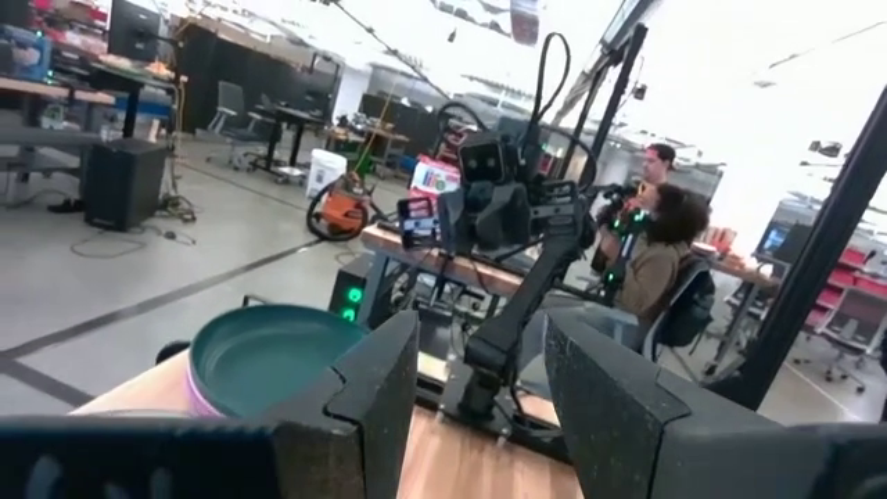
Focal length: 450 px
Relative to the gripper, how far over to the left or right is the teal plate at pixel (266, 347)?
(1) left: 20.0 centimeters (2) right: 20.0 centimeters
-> (1) left: 20.0 centimeters
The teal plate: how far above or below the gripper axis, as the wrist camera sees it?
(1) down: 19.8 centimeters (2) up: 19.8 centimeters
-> (1) down: 19.8 centimeters
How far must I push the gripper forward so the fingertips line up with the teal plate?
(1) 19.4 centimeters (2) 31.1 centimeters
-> (2) 31.1 centimeters
